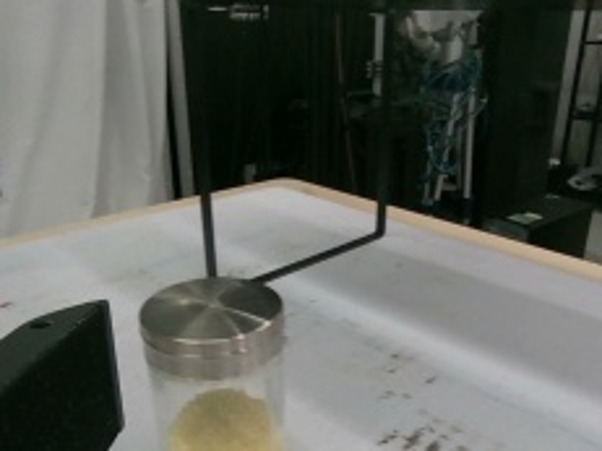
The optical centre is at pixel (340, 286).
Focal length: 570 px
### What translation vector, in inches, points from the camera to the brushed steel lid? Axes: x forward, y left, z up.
(7.4, 1.7, -0.5)

